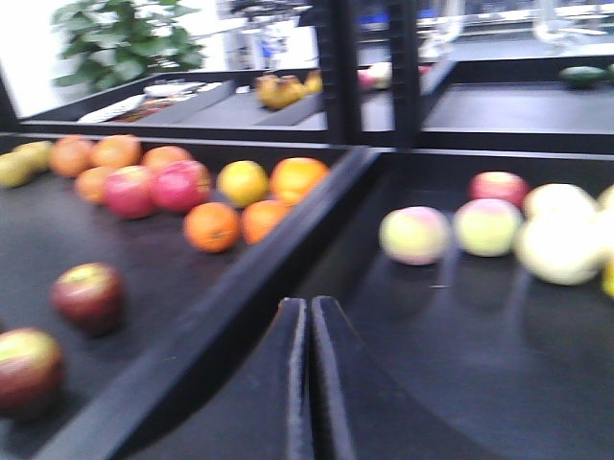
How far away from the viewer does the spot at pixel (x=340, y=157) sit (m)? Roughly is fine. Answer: 0.91 metres
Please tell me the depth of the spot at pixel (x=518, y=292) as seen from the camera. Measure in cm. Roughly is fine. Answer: 56 centimetres
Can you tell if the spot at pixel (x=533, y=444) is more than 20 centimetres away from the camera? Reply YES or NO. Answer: YES
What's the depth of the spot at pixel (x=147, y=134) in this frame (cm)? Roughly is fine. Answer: 123 centimetres
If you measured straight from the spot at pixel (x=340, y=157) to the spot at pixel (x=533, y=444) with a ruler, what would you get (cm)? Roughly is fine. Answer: 61 centimetres
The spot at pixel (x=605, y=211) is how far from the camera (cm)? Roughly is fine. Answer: 58 centimetres
